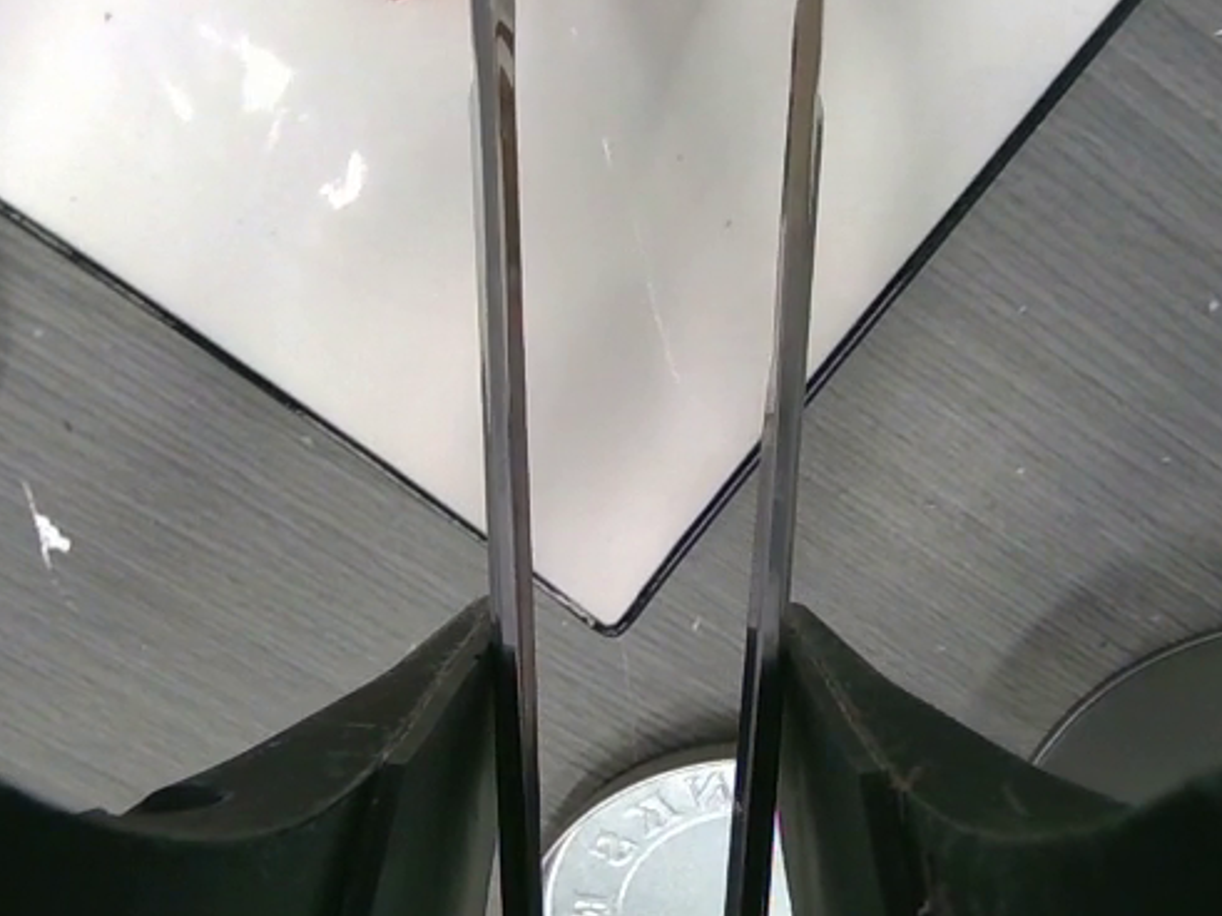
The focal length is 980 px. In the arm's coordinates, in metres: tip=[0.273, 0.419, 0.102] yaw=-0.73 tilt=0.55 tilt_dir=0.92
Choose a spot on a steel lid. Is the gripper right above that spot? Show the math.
Steel lid: at (635, 872)
Going straight down, the gripper lands at: (658, 491)
Gap right in the picture ≈ -0.007 m
Gap up in the picture ≈ -0.121 m
Picture right, in the arm's axes = (cos(yaw), sin(yaw)) = (cos(-0.73), sin(-0.73)) = (0.745, -0.667)
Picture up, in the arm's axes = (-sin(yaw), cos(yaw)) = (0.667, 0.745)
Move = gap right × picture right + gap up × picture up = -0.007 × (0.745, -0.667) + (-0.121) × (0.667, 0.745) = (-0.086, -0.085) m
New position = tip + move = (0.273, 0.419) + (-0.086, -0.085) = (0.187, 0.334) m
Length of the move = √((-0.086)² + (-0.085)²) = 0.121 m
Lined up (within 0.02 m)? 0.121 ≥ 0.02, so no
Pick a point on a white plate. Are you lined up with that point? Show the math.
White plate: at (182, 80)
Going straight down, the gripper lands at: (658, 491)
Gap right in the picture ≈ -0.095 m
Gap up in the picture ≈ 0.084 m
Picture right, in the arm's axes = (cos(yaw), sin(yaw)) = (cos(-0.73), sin(-0.73)) = (0.745, -0.667)
Picture up, in the arm's axes = (-sin(yaw), cos(yaw)) = (0.667, 0.745)
Move = gap right × picture right + gap up × picture up = -0.095 × (0.745, -0.667) + 0.084 × (0.667, 0.745) = (-0.015, 0.126) m
New position = tip + move = (0.273, 0.419) + (-0.015, 0.126) = (0.258, 0.545) m
Length of the move = √((-0.015)² + 0.126²) = 0.127 m
Lined up (within 0.02 m)? 0.127 ≥ 0.02, so no
